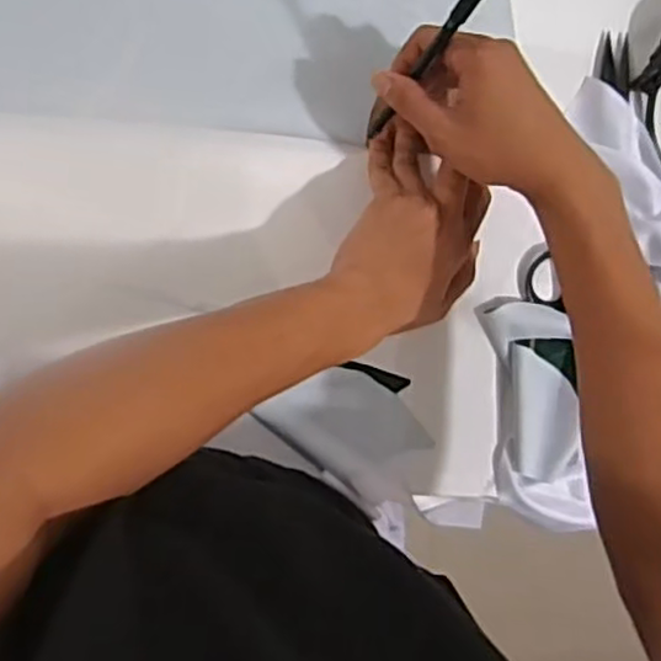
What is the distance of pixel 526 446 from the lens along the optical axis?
596 mm

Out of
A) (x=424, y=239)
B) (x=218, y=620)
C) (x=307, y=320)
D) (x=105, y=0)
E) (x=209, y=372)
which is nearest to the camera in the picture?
(x=218, y=620)

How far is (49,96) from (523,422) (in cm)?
42.0

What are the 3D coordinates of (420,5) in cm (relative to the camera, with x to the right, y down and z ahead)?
(6.5, -23.4, 56.2)

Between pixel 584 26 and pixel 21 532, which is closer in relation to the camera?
pixel 21 532

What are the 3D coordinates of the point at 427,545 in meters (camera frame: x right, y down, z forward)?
(0.166, 0.366, 1.439)

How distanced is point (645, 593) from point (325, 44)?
1.261 feet

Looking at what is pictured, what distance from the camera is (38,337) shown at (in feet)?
1.746

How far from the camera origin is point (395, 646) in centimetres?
30.0

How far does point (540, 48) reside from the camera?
23.07 inches

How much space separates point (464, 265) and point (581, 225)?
0.122m

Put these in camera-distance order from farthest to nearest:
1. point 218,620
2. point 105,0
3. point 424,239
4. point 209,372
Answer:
point 105,0, point 424,239, point 209,372, point 218,620

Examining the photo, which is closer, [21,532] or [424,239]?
[21,532]

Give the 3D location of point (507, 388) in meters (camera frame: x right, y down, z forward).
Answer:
(0.128, 0.040, 0.594)

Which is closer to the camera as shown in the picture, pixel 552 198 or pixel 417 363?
pixel 552 198

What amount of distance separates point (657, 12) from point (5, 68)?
19.24 inches

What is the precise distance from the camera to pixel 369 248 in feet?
1.568

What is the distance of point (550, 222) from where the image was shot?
0.455 metres

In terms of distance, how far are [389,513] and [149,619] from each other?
4.014 ft

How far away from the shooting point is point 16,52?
0.565 metres

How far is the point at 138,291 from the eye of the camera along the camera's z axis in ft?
1.789

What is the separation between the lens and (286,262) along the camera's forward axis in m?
0.550

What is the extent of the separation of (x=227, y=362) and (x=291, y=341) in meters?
0.044
